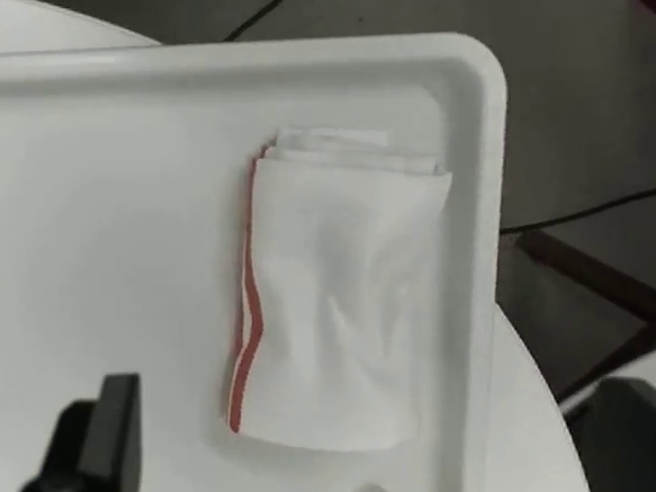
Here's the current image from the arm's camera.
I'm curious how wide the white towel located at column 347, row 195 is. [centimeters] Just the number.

9.8

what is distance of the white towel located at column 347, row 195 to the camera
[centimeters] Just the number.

41.7

